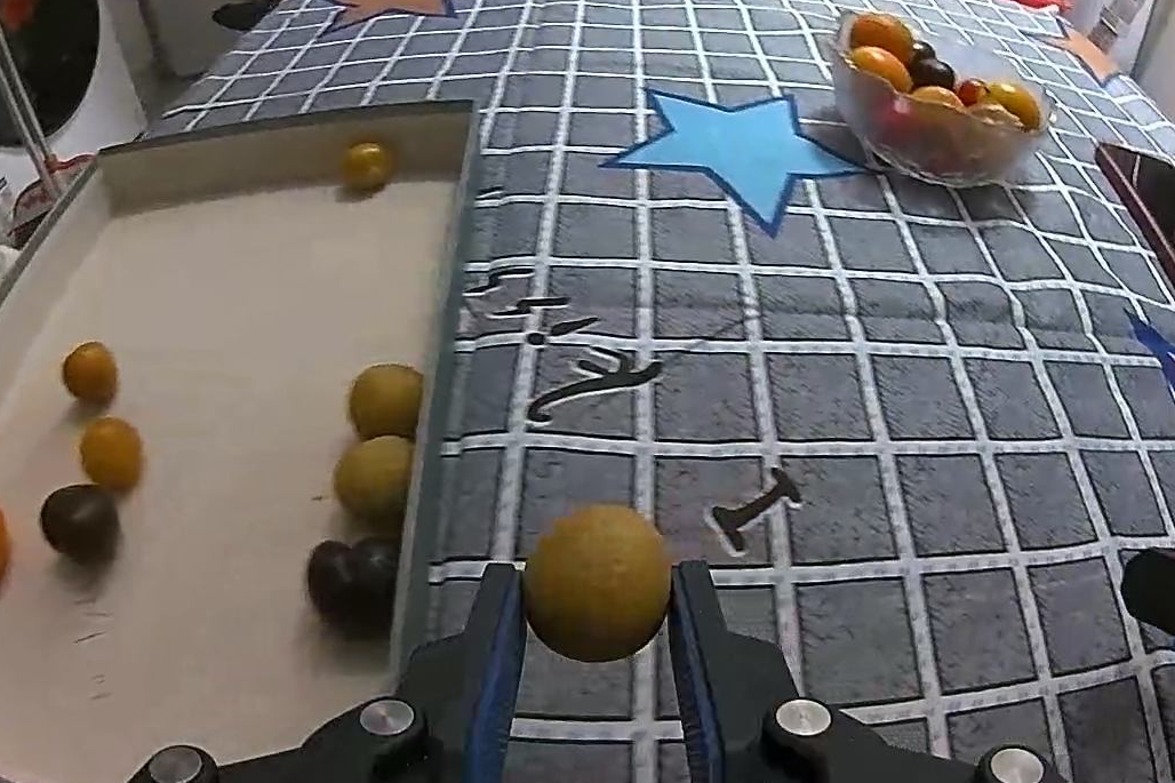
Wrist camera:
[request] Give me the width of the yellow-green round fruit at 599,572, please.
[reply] 23 millimeters
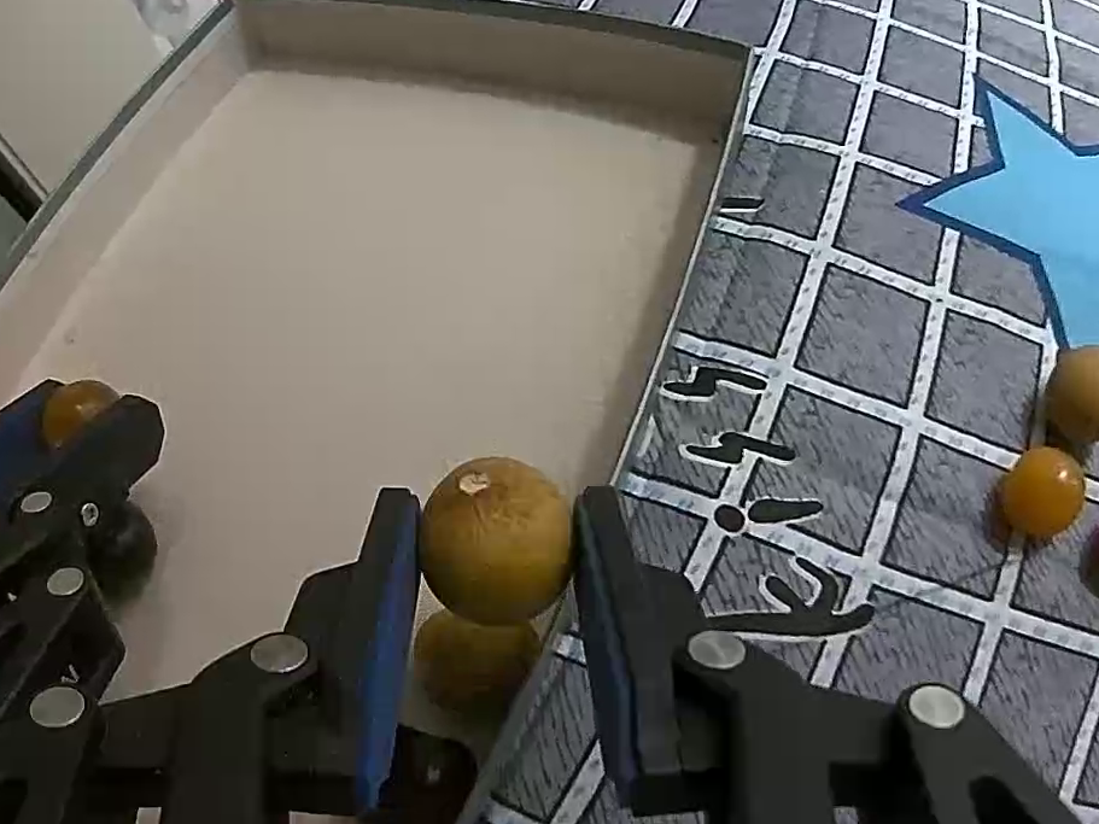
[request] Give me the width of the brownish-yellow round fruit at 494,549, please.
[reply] 23 millimeters
